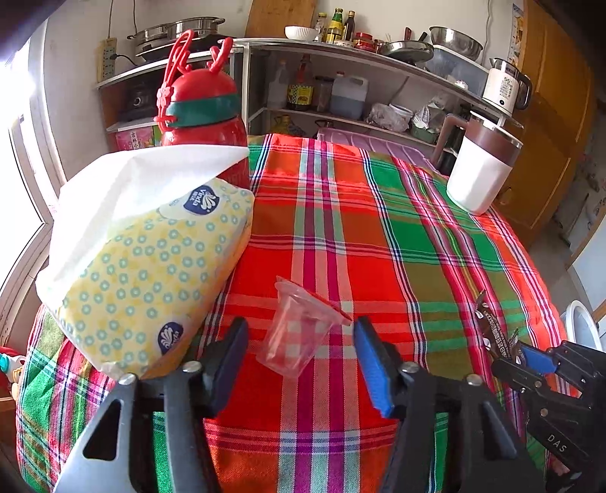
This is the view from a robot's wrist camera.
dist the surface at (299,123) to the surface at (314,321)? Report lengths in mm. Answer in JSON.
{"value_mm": 1140}
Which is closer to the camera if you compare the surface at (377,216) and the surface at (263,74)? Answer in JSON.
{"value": "surface at (377,216)"}
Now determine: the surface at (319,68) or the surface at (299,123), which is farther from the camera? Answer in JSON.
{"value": "surface at (299,123)"}
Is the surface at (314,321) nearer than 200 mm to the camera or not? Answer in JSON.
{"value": true}
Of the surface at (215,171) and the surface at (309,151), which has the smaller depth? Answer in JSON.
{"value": "surface at (215,171)"}
